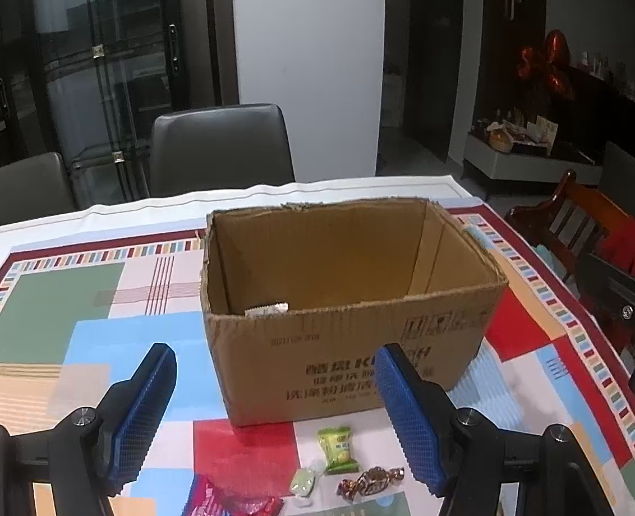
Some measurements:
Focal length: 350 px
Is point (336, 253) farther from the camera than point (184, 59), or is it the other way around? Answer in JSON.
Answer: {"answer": "point (184, 59)"}
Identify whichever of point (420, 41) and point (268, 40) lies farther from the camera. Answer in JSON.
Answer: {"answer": "point (420, 41)"}
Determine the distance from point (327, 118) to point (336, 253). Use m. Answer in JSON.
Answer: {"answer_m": 1.137}
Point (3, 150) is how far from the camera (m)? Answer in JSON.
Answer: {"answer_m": 1.314}
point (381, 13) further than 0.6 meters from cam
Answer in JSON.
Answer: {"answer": true}
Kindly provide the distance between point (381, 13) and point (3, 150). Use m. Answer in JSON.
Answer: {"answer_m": 2.134}
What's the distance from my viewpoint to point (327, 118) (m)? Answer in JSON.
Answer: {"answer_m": 1.351}
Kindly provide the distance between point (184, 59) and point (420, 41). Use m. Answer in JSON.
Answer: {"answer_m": 2.582}
